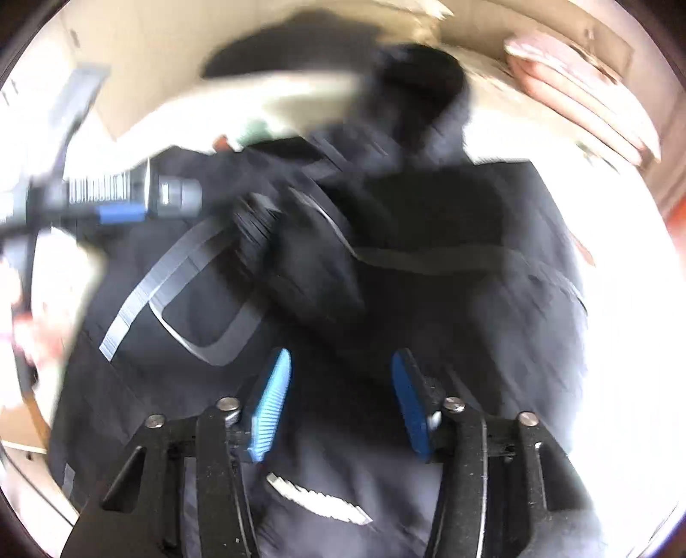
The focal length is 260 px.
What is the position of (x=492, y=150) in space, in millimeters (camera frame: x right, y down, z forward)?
(255, -235, 359)

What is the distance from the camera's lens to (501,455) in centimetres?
5.9

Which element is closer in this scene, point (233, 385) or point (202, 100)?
point (233, 385)

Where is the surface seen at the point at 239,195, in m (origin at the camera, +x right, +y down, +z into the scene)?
(-0.113, -0.100, 0.262)

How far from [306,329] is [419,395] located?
0.138m

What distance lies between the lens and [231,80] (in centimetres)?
48.7

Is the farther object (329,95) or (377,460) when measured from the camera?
(329,95)

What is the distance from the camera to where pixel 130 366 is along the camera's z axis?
0.186 metres

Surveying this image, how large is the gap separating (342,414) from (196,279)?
0.178 metres

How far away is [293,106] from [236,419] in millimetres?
495

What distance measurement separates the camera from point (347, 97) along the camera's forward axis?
412 mm

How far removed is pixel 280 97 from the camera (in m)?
0.416

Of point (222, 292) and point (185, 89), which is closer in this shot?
point (222, 292)

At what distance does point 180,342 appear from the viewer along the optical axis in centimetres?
19.9

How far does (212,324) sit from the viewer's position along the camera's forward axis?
0.683ft

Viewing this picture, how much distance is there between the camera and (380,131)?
11.45 inches

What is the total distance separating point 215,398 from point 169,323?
8.3 cm

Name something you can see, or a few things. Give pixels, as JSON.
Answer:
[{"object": "black jacket", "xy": [429, 279]}]
